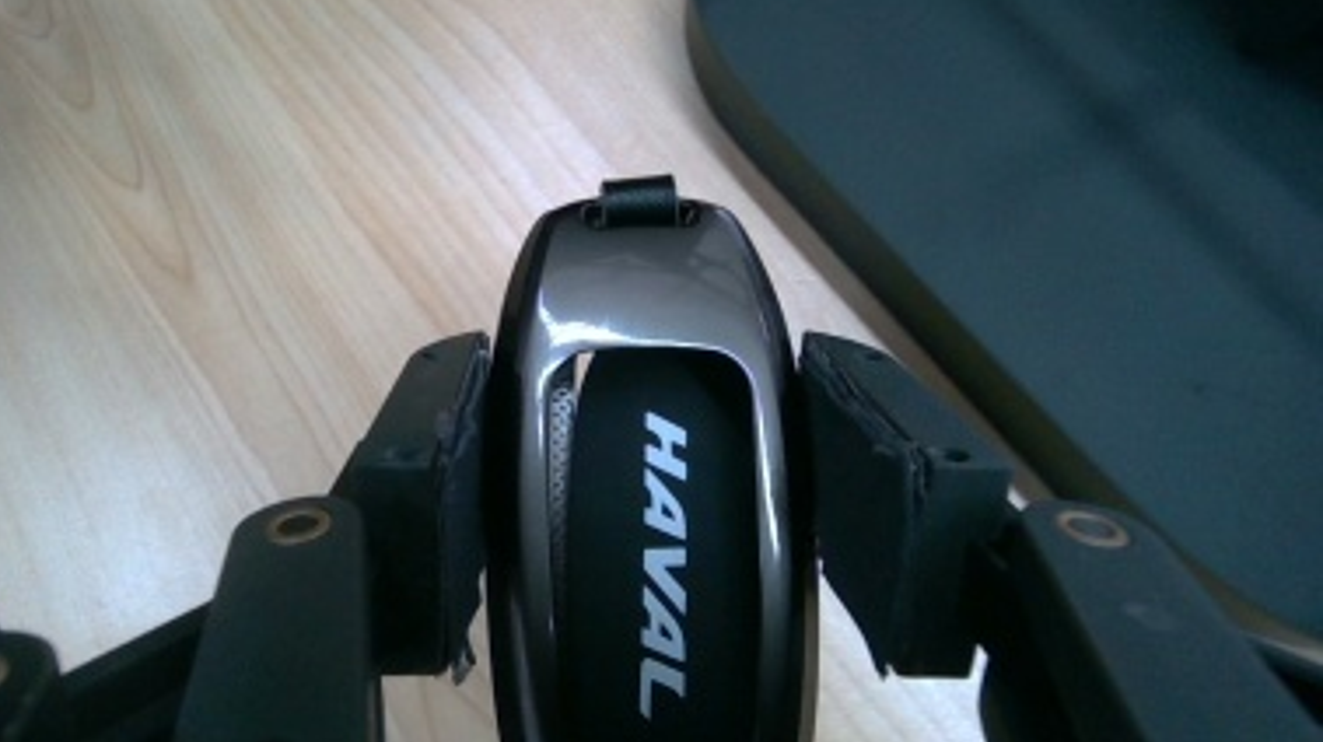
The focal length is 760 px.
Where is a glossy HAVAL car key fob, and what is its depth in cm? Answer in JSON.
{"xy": [649, 572], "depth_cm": 8.2}
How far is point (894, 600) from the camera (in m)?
0.071
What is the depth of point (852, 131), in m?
0.234
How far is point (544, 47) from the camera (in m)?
0.251
